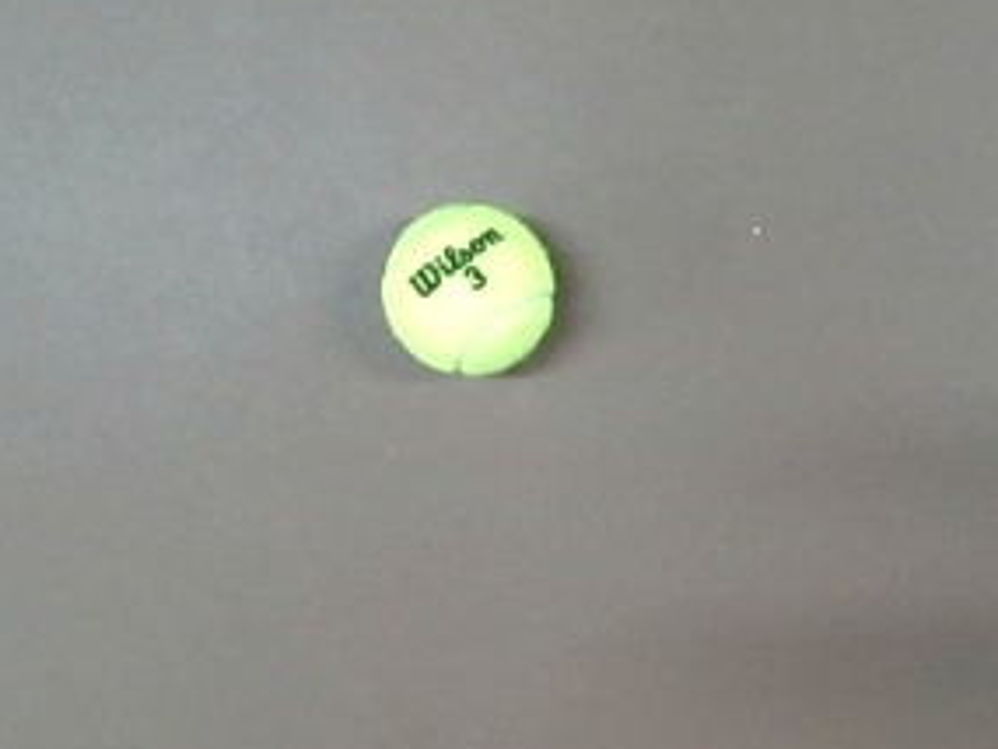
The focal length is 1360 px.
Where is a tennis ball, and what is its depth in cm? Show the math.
Position in the image: (470, 285)
Edge pixels: (383, 290), (551, 290)
Size in the image = 551 - 383 = 168 px
Real size ≈ 6.6 cm
Depth = focal length × real size / size in the image = 1360 × 6.6 / 168 = 53.4 cm
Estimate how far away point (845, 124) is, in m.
0.572
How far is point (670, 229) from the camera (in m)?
0.579
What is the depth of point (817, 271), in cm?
58.1
